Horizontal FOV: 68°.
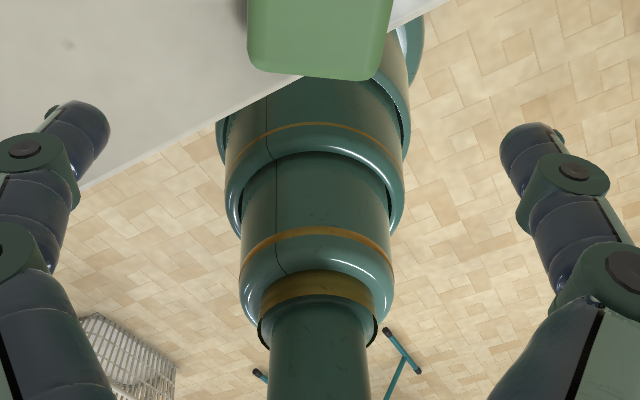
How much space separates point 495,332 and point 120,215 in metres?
1.51

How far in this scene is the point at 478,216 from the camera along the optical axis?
59.51 inches

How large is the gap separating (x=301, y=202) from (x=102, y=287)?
1466 mm

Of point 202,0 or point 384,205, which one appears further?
point 384,205

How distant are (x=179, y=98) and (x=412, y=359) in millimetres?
2035

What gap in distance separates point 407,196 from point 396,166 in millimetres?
884

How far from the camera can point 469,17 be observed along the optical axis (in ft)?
3.59

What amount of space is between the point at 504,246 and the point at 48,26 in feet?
5.29

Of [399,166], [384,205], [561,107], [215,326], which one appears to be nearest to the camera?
[384,205]

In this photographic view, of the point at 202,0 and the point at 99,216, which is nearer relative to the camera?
the point at 202,0

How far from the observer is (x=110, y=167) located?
240 mm

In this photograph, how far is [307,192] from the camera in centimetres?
50.1

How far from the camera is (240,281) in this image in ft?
1.61

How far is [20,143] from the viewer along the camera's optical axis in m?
0.07

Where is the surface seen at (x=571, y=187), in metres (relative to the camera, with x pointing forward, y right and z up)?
(0.074, 0.040, 0.002)

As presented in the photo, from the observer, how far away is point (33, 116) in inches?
8.66

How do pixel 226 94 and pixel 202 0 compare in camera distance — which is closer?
pixel 202 0

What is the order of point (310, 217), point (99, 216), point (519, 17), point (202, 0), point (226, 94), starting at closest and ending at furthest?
point (202, 0)
point (226, 94)
point (310, 217)
point (519, 17)
point (99, 216)

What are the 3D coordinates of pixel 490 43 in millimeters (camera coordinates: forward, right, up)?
(1135, 410, 376)

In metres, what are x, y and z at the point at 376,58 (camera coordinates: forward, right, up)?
(0.178, 0.021, 0.053)

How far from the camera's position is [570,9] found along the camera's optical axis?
3.563 ft

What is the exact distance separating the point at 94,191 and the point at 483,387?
191.4 cm

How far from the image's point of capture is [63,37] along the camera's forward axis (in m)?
0.20
